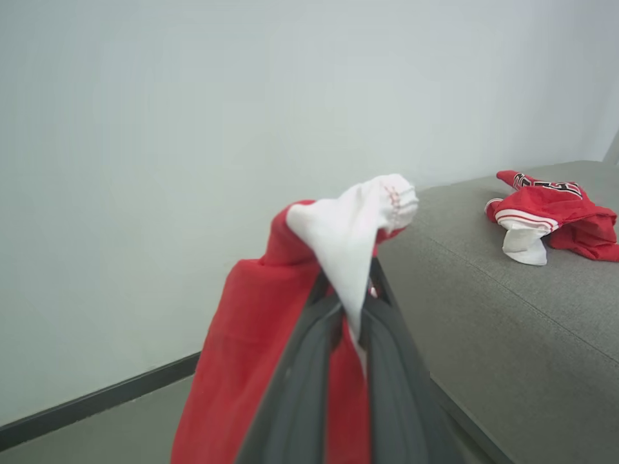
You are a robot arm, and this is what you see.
(1) Length of the straight line joining the seat at (579, 336) and the jersey at (548, 215)? Use a full sentence.
Solution: Measured in 3D, the distance from the seat at (579, 336) to the jersey at (548, 215) is 15.4 cm.
(2) Length of the straight line joining the point at (169, 127) and the point at (171, 376)? Use a full sentence.
Solution: Measured in 3D, the distance from the point at (169, 127) to the point at (171, 376) is 45.4 cm.
(3) Length of the straight line joining the point at (254, 35) and the point at (514, 368)? Use a full sentence.
Solution: Measured in 3D, the distance from the point at (254, 35) to the point at (514, 368) is 54.0 cm.
(4) Length of the straight line joining the point at (614, 77) and the point at (576, 361)? Use a full sentence.
Solution: Measured in 3D, the distance from the point at (614, 77) to the point at (576, 361) is 118.5 cm.
(5) From the camera's point of view, is the jersey at (548, 215) more than 20 cm away? Yes or no?
Solution: yes
(6) What distance separates the seat at (579, 336) from the camera? Use a full sentence.
Solution: The camera sees the seat at (579, 336) at a depth of 33.3 cm.
(7) How far off is the point at (514, 368) from whoever took this picture? Use a full sentence.
Solution: The photo places the point at (514, 368) at a depth of 38.0 cm.
(8) Which of these is closer to the viewer: the point at (614, 77) or the point at (576, 361)? Use a full sentence.
Solution: The point at (614, 77) and the point at (576, 361) differ in depth, and the closer of them is the point at (576, 361).
